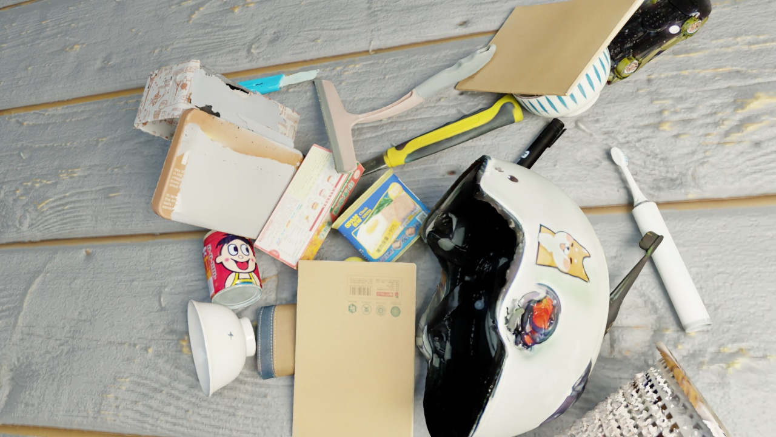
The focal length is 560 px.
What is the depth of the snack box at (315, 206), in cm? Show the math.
Edge pixels: (332, 153), (271, 256)
Real size ≈ 15.3 cm
Size in pixels = √((332 - 271)² + (256 - 153)²) = 120 px
Depth = focal length · real size / size in pixels = 560 · 15.3 / 120 = 71.4 cm
